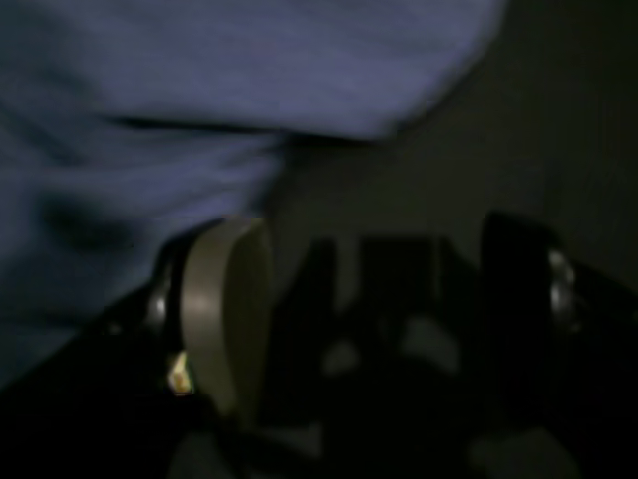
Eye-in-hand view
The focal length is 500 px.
Depth to the shirt at [148, 63], please.
247 mm
What depth would a depth sensor at the camera report for the spot at pixel [437, 105]?
267 mm
What's the depth of the spot at pixel [413, 27] in this frame?
258 mm
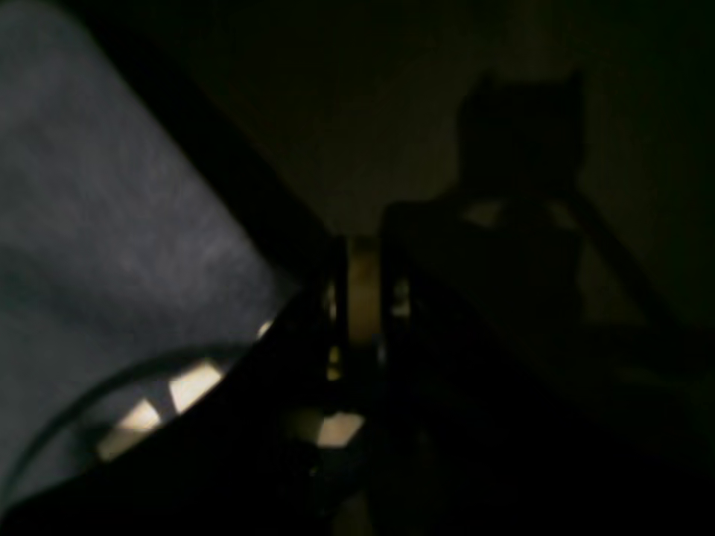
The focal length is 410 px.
Depth to the shirt at [44, 223], please.
158 mm
What depth would a depth sensor at the camera report for the spot at pixel [39, 71]?
157 mm
What's the depth of the spot at pixel [64, 150] in this frame?
156 mm
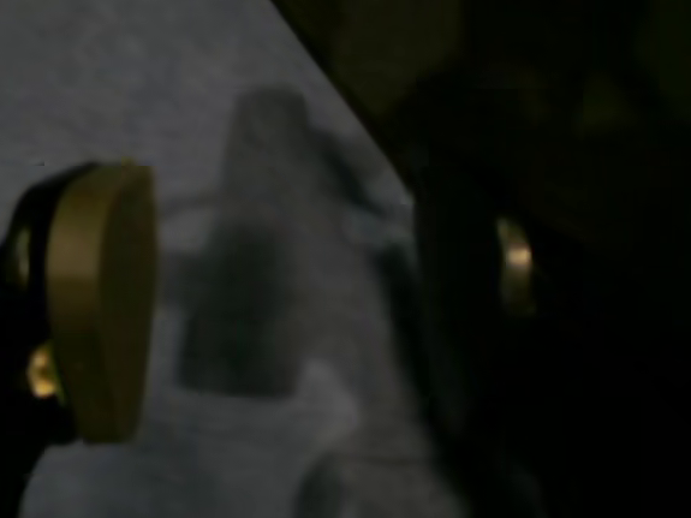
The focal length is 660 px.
Depth to the spot at pixel [130, 512], please.
164 mm
What depth would a depth sensor at the camera report for the spot at pixel [194, 48]?
163 mm
What's the depth of the spot at pixel [386, 184] in this frame?
161 mm
